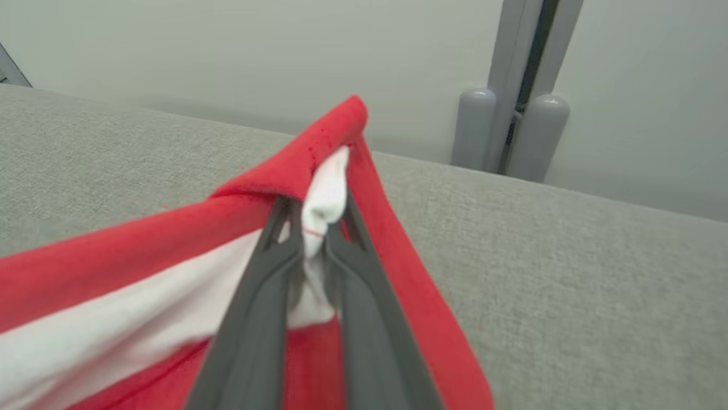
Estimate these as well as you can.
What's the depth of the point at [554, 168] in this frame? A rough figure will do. 49 cm.
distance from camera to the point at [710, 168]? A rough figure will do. 42 cm.
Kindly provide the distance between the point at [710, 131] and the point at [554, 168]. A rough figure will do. 14 cm.
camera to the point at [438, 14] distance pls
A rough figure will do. 39 cm.
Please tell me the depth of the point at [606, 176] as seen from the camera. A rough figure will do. 47 cm.
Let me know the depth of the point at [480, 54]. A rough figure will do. 41 cm.
